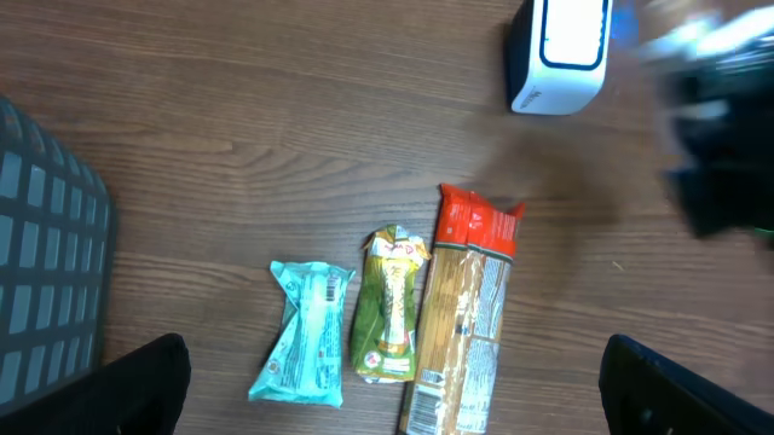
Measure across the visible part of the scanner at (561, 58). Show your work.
True size ≈ 11.4 cm
Endpoints: (502, 58), (607, 58)
Size in pixels = 607 - 502 = 105 px
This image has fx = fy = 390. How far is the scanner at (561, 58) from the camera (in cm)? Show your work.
Depth = focal length · true size / size in pixels = 390 · 11.4 / 105 = 42.3 cm
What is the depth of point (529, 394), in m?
0.404
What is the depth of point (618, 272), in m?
0.447
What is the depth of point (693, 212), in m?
0.254
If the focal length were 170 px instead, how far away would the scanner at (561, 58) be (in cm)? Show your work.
Depth = focal length · true size / size in pixels = 170 · 11.4 / 105 = 18.5 cm
